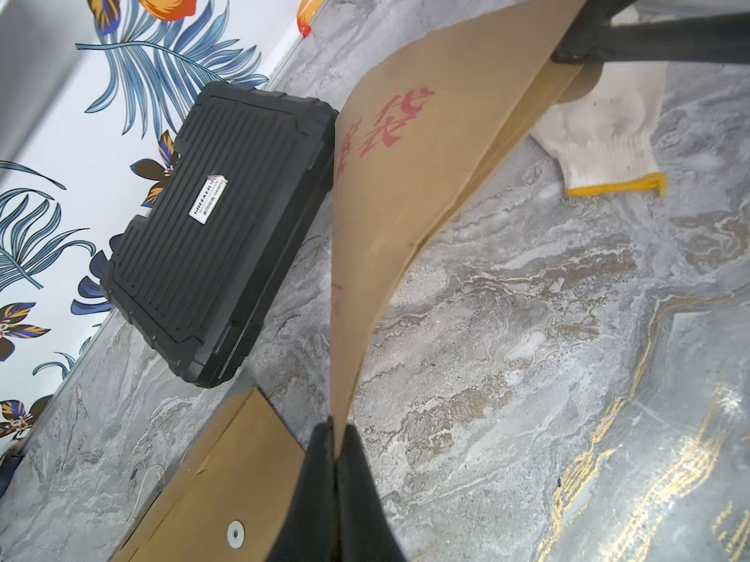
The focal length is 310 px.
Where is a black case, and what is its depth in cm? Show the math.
Position in the image: (192, 279)
Endpoints: (157, 350), (285, 94)
Size in the image = √((285 − 157)² + (350 − 94)²) = 286 px
Physical size ≈ 34.7 cm
Depth = focal length × physical size / size in the image = 310 × 34.7 / 286 = 37.6 cm
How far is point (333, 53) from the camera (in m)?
0.521
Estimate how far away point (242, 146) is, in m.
0.425
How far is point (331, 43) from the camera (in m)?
0.530
